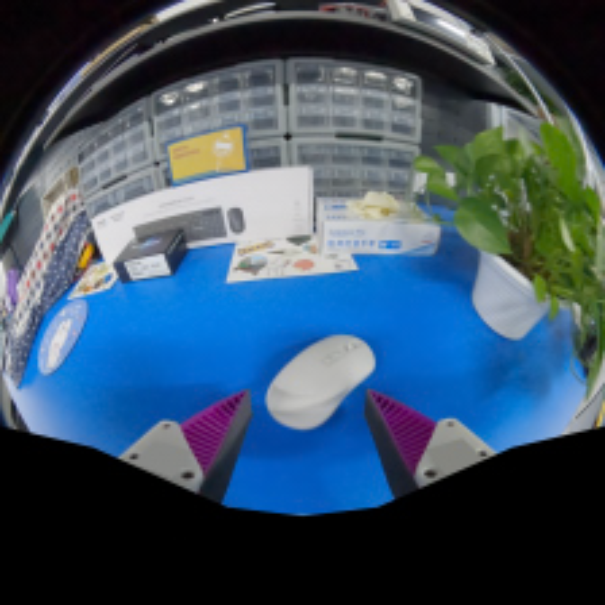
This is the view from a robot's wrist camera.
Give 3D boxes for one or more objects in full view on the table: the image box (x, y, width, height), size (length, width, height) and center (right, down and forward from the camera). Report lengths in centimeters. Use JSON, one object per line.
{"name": "white computer mouse", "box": [267, 335, 108, 94], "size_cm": [11.4, 5.7, 2.9], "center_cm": [1.9, 7.5, 21.7]}

